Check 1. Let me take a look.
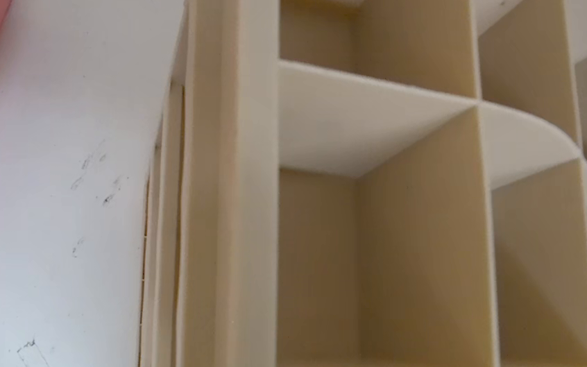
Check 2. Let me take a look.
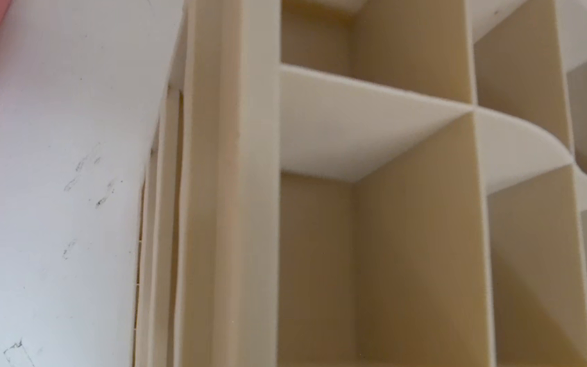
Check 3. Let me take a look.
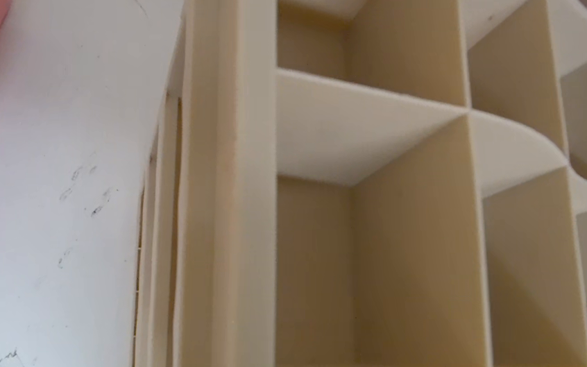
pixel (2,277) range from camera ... 11.6 inches
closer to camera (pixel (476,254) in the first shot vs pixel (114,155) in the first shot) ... pixel (476,254) in the first shot
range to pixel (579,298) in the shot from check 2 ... 6.4 inches
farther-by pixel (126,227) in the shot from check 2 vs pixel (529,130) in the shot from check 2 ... 7.3 inches
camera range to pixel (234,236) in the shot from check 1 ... 3.0 inches
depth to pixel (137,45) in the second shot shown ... 14.9 inches
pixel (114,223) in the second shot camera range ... 13.1 inches
